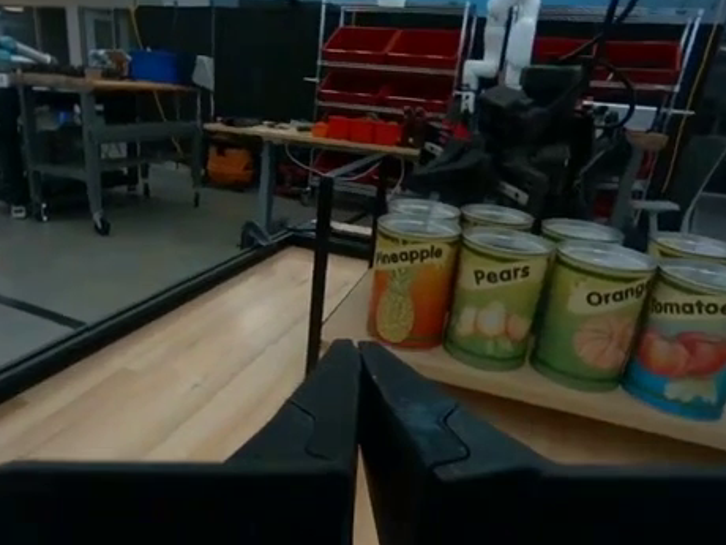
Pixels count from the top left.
1. Let's figure out how wide the Pineapple can at (415,239) is. Tell me briefly.
6.4 cm
2. If I'm looking through this camera, how far away is the Pineapple can at (415,239)? Tell me briefly.
It's about 40.2 cm away.
3. The Pineapple can at (415,239) — real length? Tell me briefly.
I'd put the Pineapple can at (415,239) at 11.0 cm.
4. How far does the camera sit from the yellow-green can at (671,245)? Tell me briefly.
Roughly 42.4 cm from the viewpoint.
